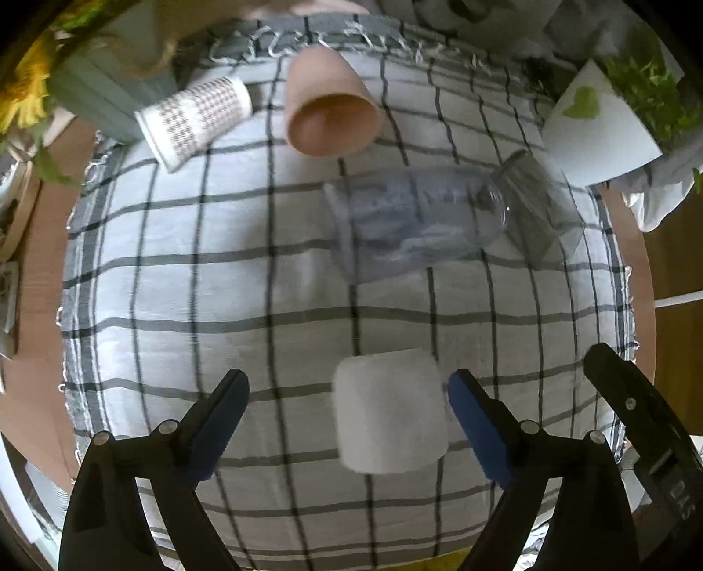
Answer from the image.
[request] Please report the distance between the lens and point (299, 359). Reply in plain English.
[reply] Estimated at 7.3 inches.
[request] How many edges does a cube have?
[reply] Twelve
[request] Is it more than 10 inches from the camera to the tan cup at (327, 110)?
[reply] Nope.
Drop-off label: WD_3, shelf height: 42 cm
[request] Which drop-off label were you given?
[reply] WD_3
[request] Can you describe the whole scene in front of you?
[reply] A white cloth with dark crossing lines and a fringed edge covers a brown surface. A white rounded object sits near your gripper's fingers, with a clear container, a patterned cup and a terracotta-coloured cup or pot lying further away. There are green leaves in a white pot at the upper right and a yellow flower at the upper left.
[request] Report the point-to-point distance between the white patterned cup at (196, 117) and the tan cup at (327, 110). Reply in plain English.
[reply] 4.4 inches or so.
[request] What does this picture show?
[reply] It shows a gripper over a checked cloth with a white rounded object, a clear container and a few cups or pots lying on it.
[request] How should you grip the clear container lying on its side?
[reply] Gently, around its body, without squeezing hard.
